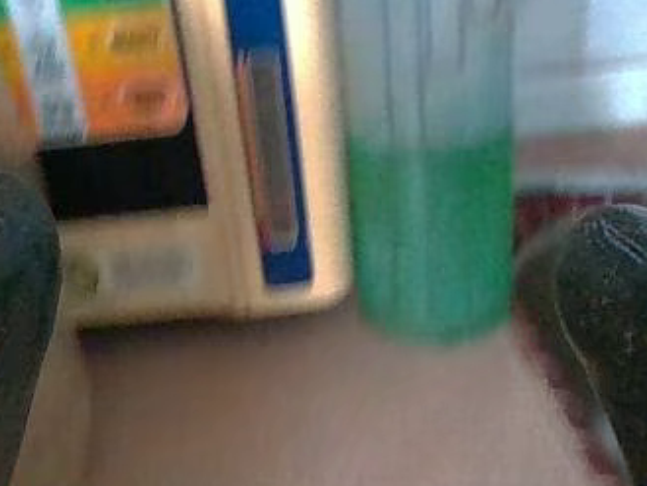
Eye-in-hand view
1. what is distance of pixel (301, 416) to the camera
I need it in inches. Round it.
11 inches
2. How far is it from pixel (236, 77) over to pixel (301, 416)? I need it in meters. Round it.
0.12 meters
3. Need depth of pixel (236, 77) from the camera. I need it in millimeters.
257 millimeters
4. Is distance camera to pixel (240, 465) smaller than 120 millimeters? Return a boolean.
False
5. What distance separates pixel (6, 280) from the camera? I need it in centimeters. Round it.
8 centimeters
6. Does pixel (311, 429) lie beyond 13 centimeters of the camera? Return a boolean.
True
